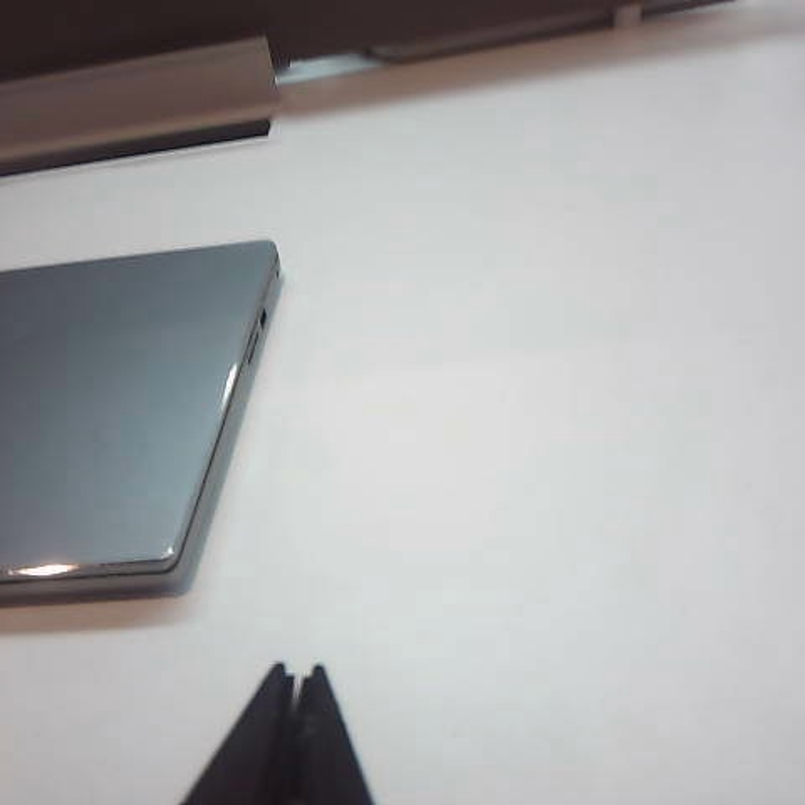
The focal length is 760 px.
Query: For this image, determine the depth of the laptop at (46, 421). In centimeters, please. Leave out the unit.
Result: 32.5
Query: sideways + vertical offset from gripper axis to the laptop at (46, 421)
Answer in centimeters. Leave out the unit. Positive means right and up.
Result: -13.4, -9.6
